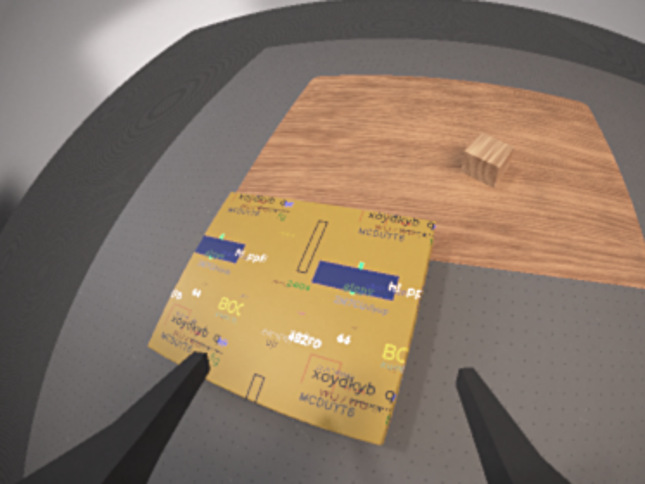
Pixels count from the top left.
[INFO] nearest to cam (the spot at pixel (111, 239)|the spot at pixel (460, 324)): The spot at pixel (460, 324)
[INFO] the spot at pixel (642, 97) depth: 31 cm
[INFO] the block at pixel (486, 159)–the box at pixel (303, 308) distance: 20 cm
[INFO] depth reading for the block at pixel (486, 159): 25 cm
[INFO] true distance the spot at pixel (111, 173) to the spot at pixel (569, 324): 263 cm
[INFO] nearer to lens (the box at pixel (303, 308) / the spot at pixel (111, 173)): The box at pixel (303, 308)
